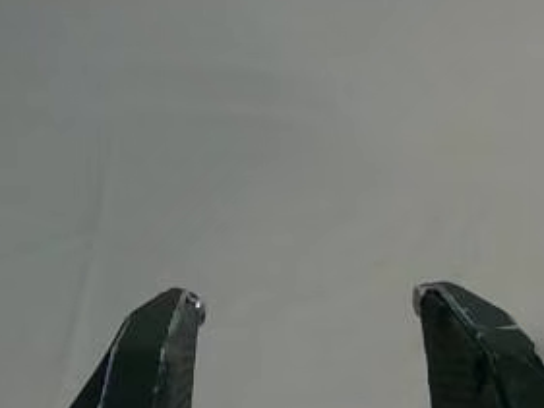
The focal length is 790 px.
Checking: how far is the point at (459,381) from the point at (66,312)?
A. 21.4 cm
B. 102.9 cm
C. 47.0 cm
C
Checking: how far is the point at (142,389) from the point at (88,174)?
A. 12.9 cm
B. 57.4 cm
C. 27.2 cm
B
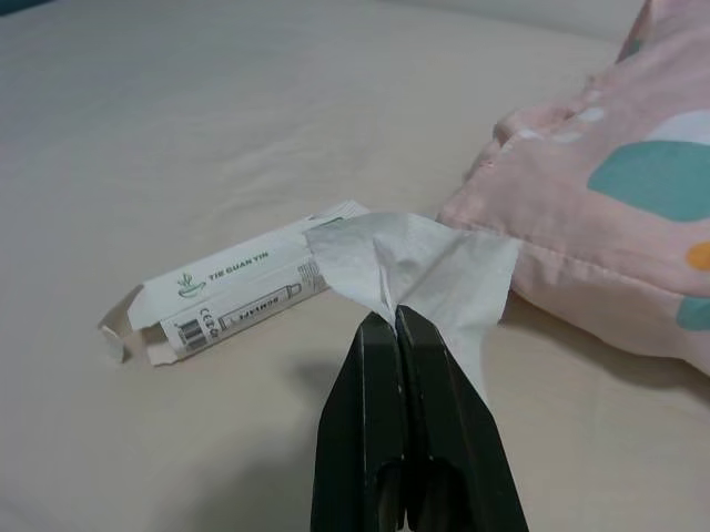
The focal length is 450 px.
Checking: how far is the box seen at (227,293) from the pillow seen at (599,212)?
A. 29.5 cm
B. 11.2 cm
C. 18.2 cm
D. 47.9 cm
C
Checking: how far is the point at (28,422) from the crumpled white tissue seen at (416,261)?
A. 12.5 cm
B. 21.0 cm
B
